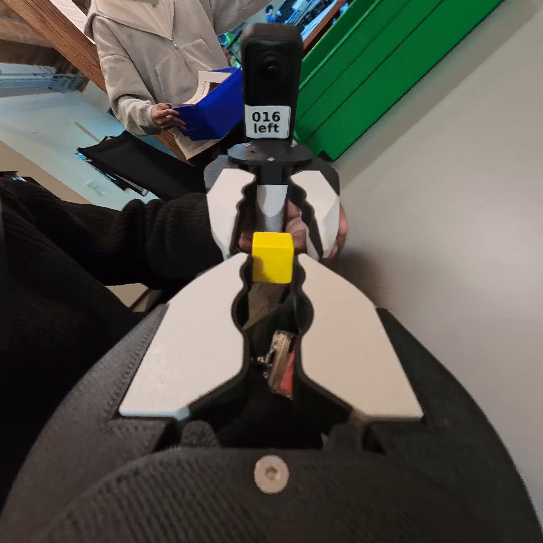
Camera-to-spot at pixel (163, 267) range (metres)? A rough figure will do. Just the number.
0.42
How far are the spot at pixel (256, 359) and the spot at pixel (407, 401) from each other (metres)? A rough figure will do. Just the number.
0.26
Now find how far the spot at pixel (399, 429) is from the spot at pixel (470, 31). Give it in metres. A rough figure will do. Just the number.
0.47
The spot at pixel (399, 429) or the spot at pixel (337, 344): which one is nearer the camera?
spot at pixel (399, 429)
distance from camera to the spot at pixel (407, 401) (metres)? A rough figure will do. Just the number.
0.07
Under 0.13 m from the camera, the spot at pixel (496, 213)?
no
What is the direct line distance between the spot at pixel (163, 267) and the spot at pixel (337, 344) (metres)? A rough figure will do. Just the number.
0.38
